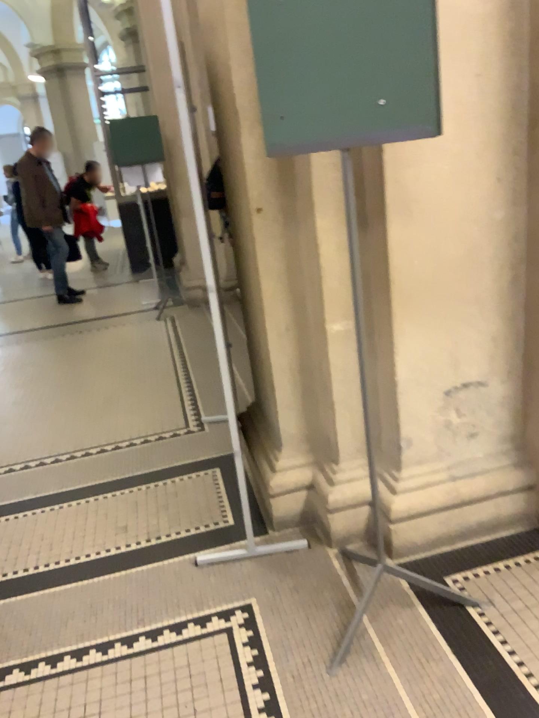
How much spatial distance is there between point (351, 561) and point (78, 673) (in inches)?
38.2

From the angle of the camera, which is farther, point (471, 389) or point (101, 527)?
point (101, 527)

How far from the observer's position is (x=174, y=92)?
1.79 metres

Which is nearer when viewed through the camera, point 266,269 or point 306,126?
point 306,126

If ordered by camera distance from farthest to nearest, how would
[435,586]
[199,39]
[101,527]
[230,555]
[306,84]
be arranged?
[101,527]
[230,555]
[199,39]
[435,586]
[306,84]

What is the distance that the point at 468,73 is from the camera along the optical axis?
178 cm

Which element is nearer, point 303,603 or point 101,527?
point 303,603

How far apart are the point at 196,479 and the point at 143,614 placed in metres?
0.86

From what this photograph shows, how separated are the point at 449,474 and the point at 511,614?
0.50 metres

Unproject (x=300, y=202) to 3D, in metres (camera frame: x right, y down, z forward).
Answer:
(0.10, -0.53, 2.06)

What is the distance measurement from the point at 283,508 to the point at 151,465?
0.91m

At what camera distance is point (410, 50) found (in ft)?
4.26

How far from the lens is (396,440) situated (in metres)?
2.13

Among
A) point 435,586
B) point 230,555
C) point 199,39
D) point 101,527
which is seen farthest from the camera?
point 101,527

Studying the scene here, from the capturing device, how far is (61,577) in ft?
7.54

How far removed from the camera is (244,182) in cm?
211

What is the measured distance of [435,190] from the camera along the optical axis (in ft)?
6.15

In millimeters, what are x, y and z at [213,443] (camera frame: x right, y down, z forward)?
(-307, 462, 3234)

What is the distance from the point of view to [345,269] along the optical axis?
199 cm

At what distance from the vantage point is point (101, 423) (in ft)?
12.0

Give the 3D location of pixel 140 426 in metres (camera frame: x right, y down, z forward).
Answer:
(-0.76, 0.41, 3.55)

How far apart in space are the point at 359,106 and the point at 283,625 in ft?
5.08

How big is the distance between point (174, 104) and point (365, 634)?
1.71 m
